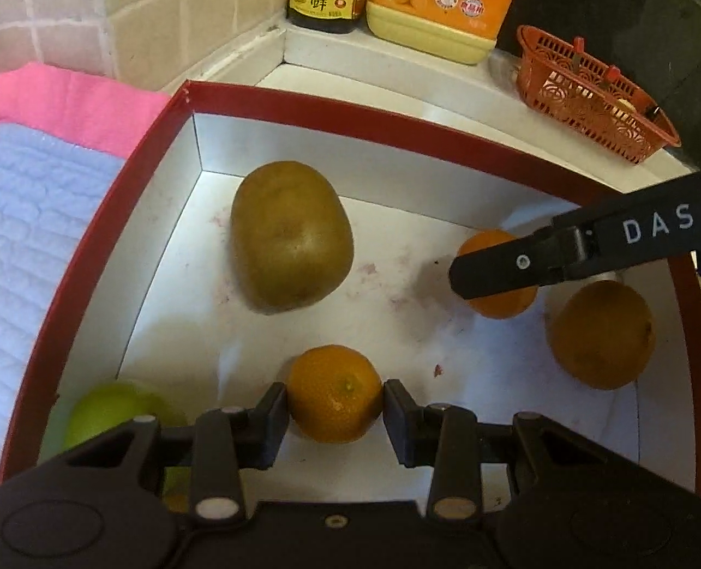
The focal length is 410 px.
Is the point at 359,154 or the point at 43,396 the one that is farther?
the point at 359,154

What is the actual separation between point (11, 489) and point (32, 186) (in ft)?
0.73

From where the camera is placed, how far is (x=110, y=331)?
0.15 m

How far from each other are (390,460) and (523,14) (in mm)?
475

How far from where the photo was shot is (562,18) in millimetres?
351

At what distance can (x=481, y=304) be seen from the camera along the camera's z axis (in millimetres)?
173

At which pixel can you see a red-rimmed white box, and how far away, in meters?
[367,116], 0.183 meters

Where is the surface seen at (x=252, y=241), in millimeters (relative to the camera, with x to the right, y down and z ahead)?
(-40, -18, 164)

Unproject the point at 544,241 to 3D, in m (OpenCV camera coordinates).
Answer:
(0.064, -0.014, 0.122)

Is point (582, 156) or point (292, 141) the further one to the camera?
point (582, 156)

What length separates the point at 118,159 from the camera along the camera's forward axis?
0.650 feet

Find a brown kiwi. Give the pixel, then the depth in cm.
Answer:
[291, 236], 16.1 cm

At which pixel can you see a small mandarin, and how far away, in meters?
(334, 392), 0.132 meters

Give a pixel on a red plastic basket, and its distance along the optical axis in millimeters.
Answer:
(591,97), 320 millimeters

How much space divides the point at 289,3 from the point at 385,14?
10.4 centimetres

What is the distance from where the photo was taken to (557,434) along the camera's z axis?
8.2cm

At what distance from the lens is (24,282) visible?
17.5 centimetres

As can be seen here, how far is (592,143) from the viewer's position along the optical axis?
36.8 cm

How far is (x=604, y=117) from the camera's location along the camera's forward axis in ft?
1.09

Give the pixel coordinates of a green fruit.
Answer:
(116, 411)

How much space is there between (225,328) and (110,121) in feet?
0.45
